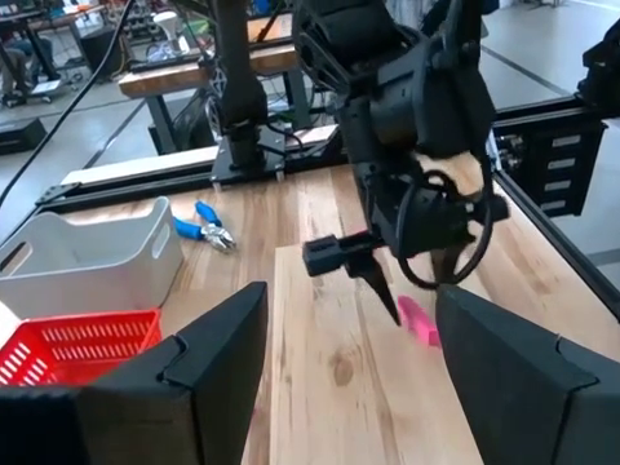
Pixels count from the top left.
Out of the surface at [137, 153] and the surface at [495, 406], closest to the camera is the surface at [495, 406].
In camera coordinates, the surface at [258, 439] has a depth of 13.3 inches.
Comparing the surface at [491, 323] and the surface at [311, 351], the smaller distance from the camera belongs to the surface at [491, 323].
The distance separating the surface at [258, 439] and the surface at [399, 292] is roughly 8.1 inches.
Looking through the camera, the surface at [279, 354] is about 16.0 inches away.
